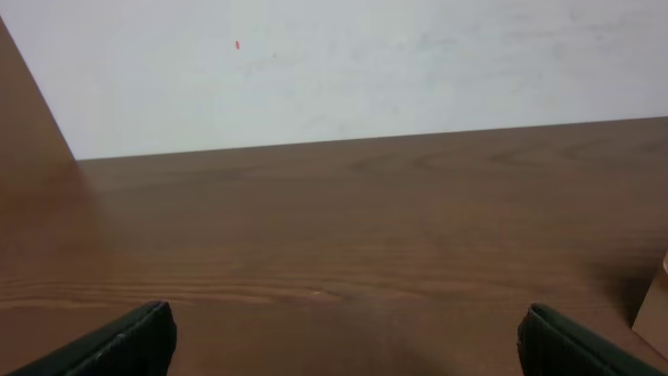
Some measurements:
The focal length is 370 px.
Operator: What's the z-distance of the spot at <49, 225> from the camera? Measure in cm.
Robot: The spot at <49, 225> sits 49.4 centimeters from the camera.
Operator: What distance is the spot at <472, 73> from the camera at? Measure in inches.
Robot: The spot at <472, 73> has a depth from the camera of 20.9 inches.
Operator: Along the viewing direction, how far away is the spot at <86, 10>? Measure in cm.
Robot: The distance between the lens and the spot at <86, 10> is 53.6 centimeters.
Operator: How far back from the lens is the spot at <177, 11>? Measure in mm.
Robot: The camera is separated from the spot at <177, 11> by 525 millimeters.
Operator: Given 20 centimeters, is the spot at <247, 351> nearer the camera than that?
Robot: No.
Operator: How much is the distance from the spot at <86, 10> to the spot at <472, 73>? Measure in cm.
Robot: The real-world distance between the spot at <86, 10> and the spot at <472, 73> is approximately 56.0 centimeters.
